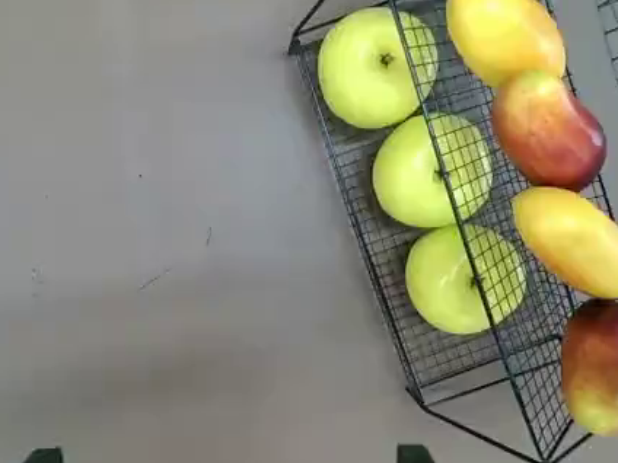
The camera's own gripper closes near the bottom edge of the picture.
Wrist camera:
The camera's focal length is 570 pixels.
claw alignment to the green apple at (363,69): 9.3 cm to the right, 17.7 cm up
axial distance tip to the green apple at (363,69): 36.9 cm
